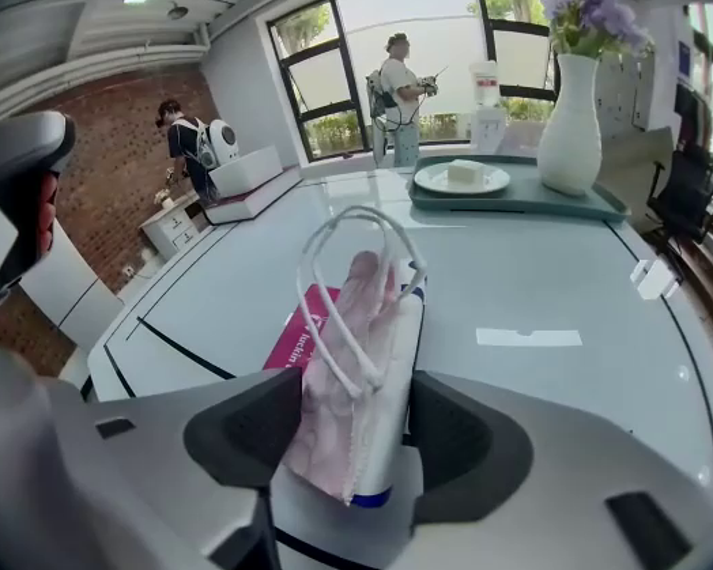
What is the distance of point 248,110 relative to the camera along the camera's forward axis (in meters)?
2.231

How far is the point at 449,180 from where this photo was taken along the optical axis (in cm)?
29.9

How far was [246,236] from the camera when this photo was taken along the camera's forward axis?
333 millimetres

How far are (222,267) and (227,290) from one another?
0.227ft

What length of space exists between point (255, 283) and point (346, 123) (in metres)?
3.144

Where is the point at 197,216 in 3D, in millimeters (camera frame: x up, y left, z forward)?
(917, 2183, 2341)

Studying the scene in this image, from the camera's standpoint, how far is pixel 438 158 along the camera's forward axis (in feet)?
1.276

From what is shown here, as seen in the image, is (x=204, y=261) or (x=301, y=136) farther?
(x=301, y=136)

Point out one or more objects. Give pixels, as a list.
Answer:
- crumpled pink face mask (351, 380)

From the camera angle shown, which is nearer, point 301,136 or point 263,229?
point 263,229

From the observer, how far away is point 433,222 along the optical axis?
0.801 ft

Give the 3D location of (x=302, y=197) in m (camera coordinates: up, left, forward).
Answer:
(0.185, 0.115, 0.411)

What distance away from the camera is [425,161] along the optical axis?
394 mm

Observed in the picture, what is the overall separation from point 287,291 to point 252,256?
0.115m

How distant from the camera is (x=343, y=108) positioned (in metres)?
2.265

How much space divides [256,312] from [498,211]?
316mm

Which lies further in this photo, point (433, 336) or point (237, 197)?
point (237, 197)

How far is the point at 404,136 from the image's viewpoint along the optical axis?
1519mm
